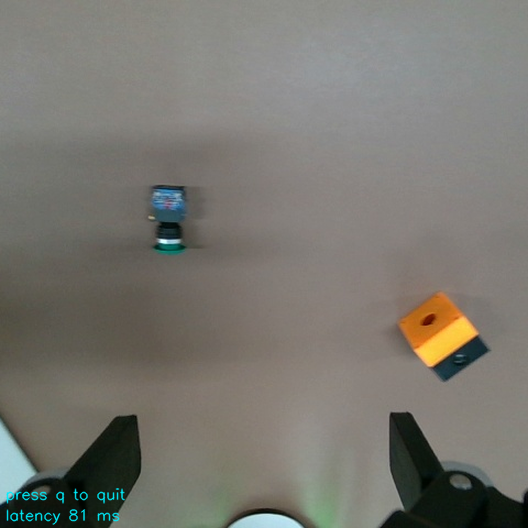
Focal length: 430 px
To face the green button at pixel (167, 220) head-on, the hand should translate thirteen centimetres to the left and seven centimetres up.
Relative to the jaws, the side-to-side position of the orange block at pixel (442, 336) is twenty centimetres to the right.
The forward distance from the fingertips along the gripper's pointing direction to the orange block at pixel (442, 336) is thirty-four centimetres.
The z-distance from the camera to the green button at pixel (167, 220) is forty-nine centimetres.
